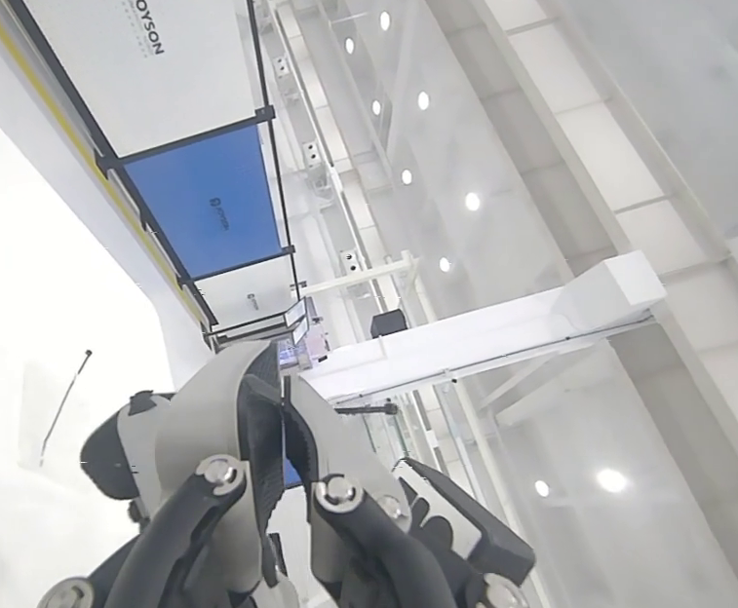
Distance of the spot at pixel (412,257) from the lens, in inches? 201.8 in
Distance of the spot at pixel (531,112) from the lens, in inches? 160.8 in
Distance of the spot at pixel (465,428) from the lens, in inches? 189.5 in
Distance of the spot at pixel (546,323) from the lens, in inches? 135.4 in
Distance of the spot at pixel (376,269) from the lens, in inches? 194.5 in
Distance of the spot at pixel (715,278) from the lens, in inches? 124.7 in
